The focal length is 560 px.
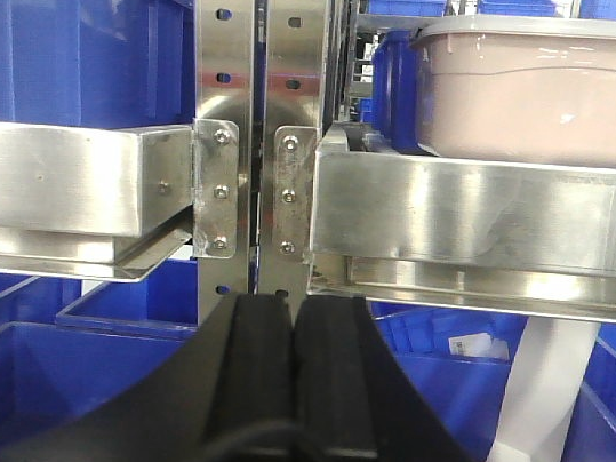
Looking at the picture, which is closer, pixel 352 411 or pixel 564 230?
pixel 352 411

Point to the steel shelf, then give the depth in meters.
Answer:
(478, 216), 0.357 meters

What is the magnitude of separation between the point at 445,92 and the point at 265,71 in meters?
0.139

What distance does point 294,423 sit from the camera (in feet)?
0.246

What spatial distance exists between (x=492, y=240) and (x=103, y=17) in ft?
1.253

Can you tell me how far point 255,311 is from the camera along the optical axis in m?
0.107

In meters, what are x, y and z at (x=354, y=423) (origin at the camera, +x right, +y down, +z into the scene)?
(0.006, 0.025, 0.074)

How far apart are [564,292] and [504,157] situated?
0.121 metres

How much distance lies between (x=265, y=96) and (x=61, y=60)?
16.3cm

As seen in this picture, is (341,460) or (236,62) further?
(236,62)

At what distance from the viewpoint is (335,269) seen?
47.8 centimetres

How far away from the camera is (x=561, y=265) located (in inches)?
14.18

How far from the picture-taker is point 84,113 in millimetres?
473

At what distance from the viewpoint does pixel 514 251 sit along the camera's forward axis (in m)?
0.359

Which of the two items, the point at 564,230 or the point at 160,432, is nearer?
the point at 160,432

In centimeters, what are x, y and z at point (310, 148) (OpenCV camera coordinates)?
(0.2, -6.6, 44.8)

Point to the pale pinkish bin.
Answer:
(541, 94)

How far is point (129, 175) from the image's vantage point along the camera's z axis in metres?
0.347

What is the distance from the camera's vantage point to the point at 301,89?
449 mm
